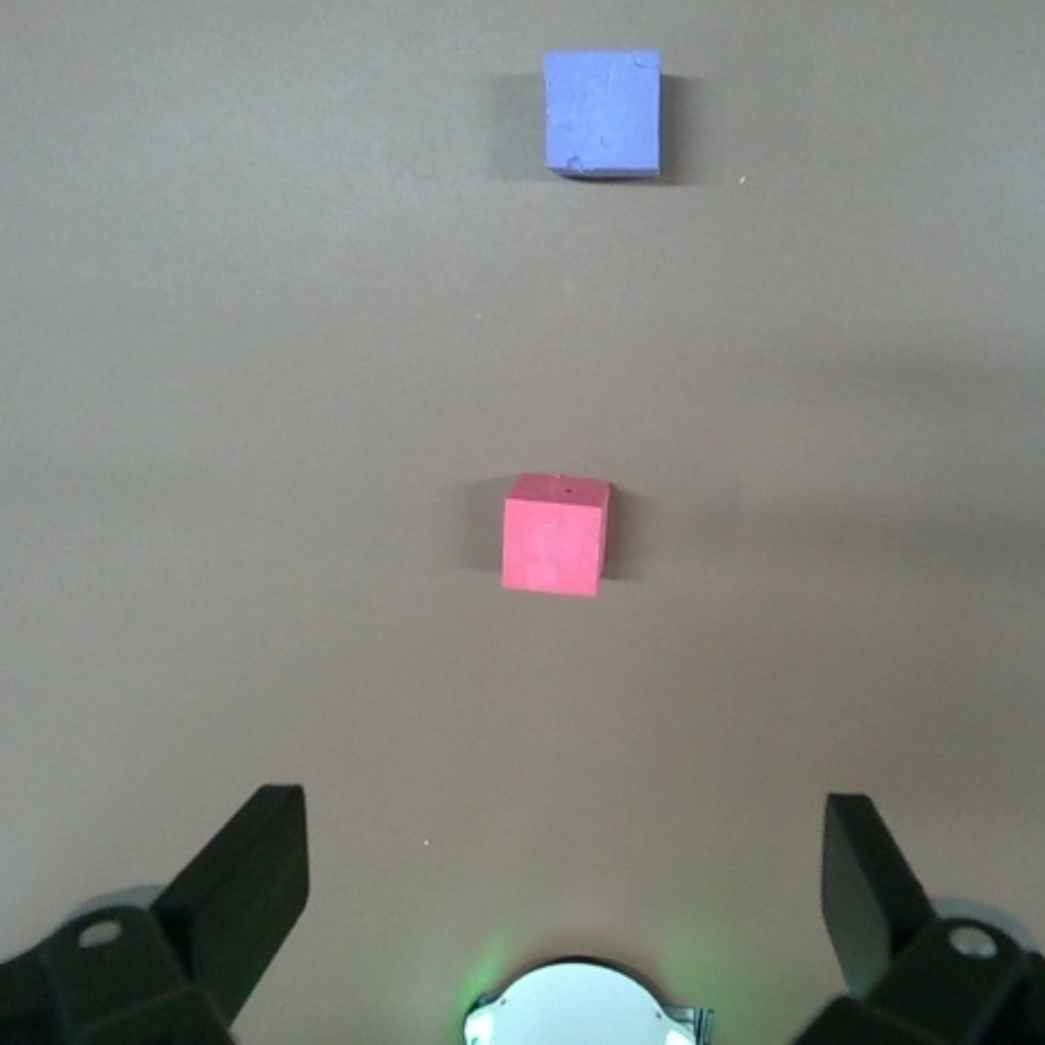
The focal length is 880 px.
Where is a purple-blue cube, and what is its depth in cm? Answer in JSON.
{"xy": [601, 94], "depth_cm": 46.6}
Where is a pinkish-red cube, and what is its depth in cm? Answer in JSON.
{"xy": [556, 517], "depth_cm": 53.7}
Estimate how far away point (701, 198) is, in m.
0.534
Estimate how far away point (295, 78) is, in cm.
52.6
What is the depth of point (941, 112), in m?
0.513
